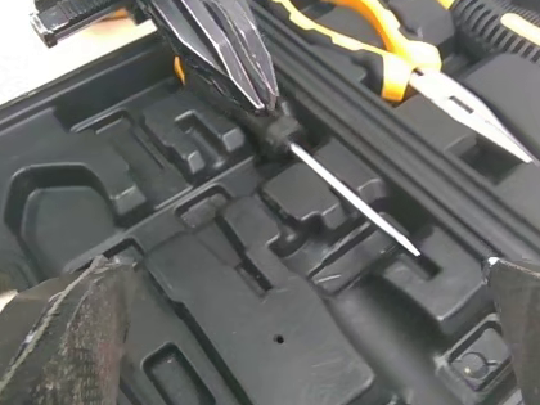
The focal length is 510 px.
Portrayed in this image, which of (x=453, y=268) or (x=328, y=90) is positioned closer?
(x=453, y=268)

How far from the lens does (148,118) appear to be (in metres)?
0.231

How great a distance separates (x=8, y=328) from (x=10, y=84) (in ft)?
0.815

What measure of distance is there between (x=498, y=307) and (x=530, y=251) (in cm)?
9.4

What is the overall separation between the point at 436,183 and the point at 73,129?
0.166 metres

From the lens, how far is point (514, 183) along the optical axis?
197mm

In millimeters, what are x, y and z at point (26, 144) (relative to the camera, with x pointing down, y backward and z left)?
(-25, -225, 108)

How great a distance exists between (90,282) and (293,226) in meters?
0.124

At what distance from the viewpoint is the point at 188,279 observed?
0.182 meters

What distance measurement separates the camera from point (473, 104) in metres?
0.221

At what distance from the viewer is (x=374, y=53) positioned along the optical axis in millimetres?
240

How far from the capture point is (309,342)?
16.7 cm

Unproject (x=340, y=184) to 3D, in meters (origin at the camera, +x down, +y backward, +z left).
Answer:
(-0.007, -0.205, -0.028)

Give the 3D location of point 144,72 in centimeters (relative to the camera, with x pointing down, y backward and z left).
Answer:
(-6.3, -25.2, 6.1)

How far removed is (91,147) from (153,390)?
11.1 centimetres

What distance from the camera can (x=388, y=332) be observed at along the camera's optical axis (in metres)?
0.172

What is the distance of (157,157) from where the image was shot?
228mm

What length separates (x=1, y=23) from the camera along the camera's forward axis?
0.311 meters

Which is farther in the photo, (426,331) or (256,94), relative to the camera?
(256,94)

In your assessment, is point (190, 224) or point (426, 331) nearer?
point (426, 331)

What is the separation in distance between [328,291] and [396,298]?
0.081ft
